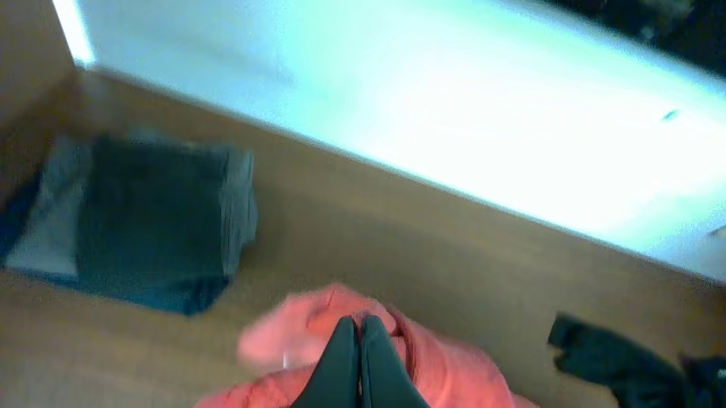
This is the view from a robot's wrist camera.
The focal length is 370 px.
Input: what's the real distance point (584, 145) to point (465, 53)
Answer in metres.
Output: 0.302 metres.
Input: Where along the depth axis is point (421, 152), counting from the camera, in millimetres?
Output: 778 millimetres.
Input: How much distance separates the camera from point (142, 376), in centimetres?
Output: 46.7 centimetres.
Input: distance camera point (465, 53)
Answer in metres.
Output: 0.598 metres.
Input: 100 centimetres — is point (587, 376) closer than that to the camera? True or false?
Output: True.
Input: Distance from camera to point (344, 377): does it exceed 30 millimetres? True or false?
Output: True.
